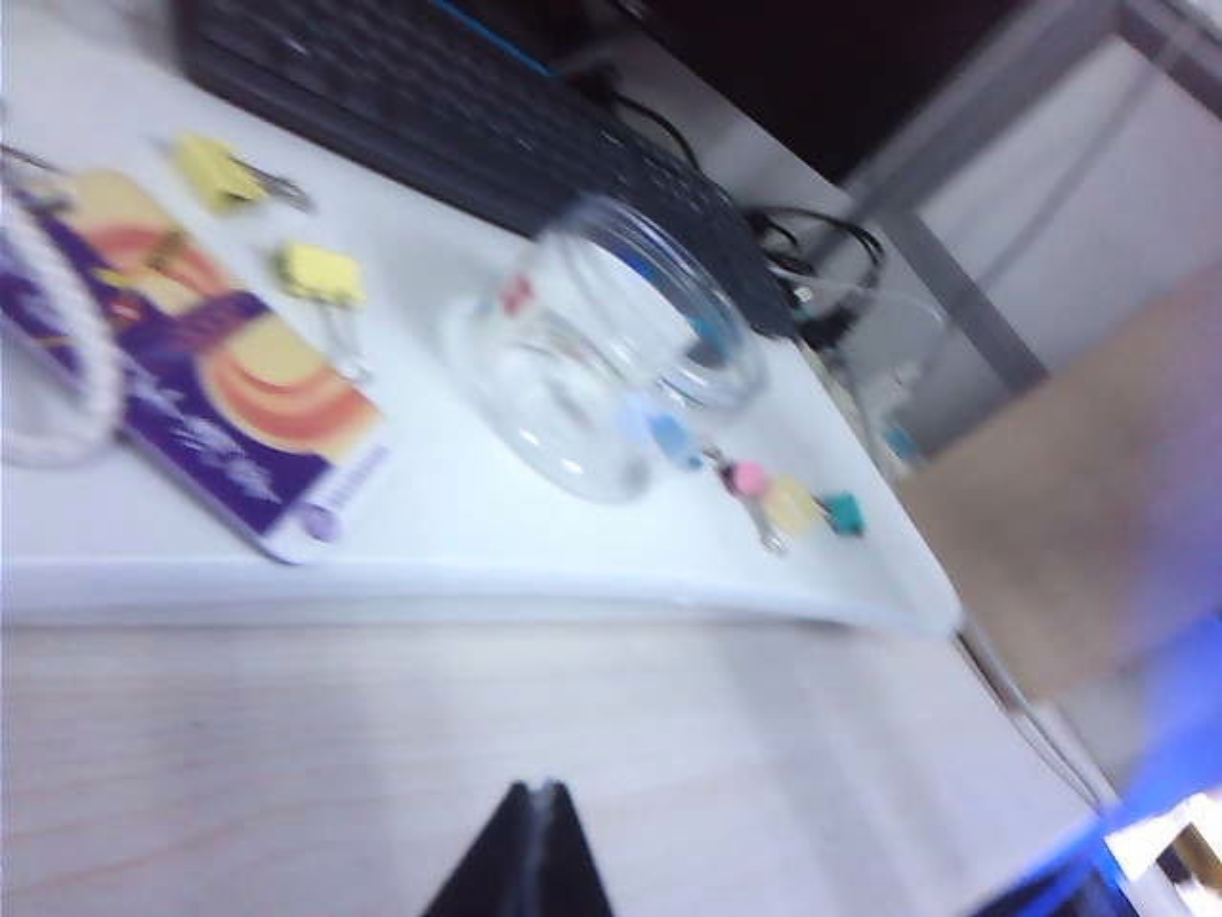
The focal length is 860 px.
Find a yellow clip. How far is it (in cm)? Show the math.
Location: (222, 180)
Edges: (180, 136), (241, 201)
Apparent size = √((241 - 180)² + (201 - 136)²) = 89 px
Real size ≈ 2.7 cm
Distance from the camera = focal length · real size / apparent size = 860 · 2.7 / 89 = 26.1 cm
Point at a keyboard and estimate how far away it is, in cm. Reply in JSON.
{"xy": [396, 85], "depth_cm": 36.8}
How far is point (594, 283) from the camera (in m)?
0.280
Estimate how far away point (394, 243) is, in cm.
33.5
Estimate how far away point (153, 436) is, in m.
0.193
